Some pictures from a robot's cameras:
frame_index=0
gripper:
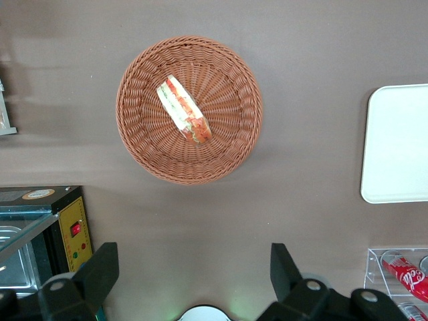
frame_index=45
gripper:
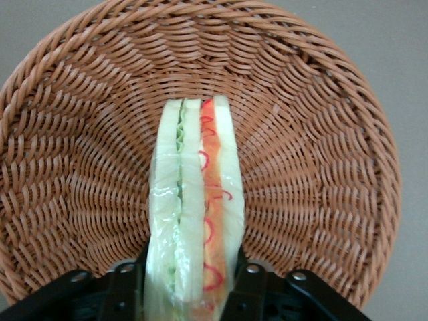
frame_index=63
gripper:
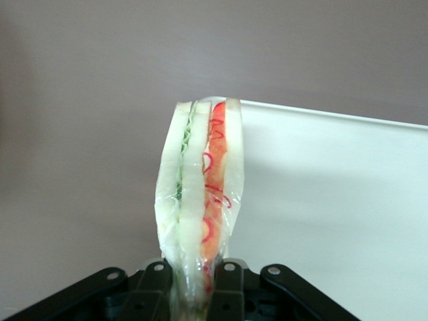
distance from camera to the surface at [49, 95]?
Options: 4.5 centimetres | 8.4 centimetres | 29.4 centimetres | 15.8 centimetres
29.4 centimetres
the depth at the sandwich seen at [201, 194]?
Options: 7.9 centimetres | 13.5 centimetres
13.5 centimetres
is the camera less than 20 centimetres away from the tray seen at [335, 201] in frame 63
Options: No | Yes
No
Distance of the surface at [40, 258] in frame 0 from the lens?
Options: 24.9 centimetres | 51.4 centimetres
51.4 centimetres
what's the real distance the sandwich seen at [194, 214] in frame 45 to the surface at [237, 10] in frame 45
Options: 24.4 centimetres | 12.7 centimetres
12.7 centimetres
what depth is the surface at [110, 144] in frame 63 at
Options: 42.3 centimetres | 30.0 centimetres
30.0 centimetres
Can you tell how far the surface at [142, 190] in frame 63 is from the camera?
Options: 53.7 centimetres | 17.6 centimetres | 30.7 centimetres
30.7 centimetres
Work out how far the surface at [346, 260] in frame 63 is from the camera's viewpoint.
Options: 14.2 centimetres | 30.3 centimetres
30.3 centimetres
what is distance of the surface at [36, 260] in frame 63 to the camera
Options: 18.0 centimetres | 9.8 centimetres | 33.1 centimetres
33.1 centimetres
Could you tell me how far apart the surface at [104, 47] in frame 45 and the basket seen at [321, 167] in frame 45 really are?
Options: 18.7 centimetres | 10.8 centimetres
18.7 centimetres
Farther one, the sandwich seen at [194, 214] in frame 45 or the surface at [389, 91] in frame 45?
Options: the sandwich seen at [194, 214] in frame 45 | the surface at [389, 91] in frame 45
the surface at [389, 91] in frame 45
